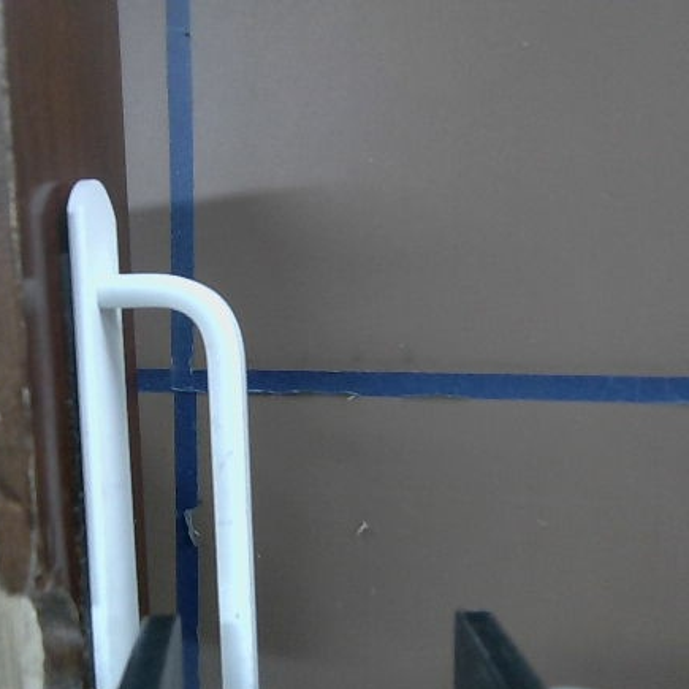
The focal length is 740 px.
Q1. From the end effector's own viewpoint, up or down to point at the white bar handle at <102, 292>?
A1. Up

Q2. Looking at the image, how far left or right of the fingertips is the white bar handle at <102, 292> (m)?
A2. 0.045 m to the left

